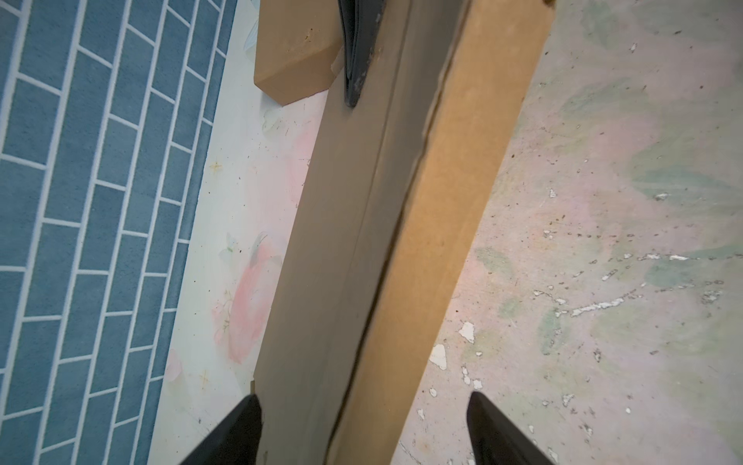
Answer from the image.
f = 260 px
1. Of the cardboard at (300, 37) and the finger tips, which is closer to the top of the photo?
The cardboard at (300, 37) is closer to the top edge than the finger tips.
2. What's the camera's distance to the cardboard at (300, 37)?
Roughly 30.6 centimetres from the viewpoint.
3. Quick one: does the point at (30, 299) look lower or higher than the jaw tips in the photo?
In the photo, the point at (30, 299) appears higher than the jaw tips.
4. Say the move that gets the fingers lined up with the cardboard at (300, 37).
Just 6.7 centimetres left and 16.3 centimetres up.
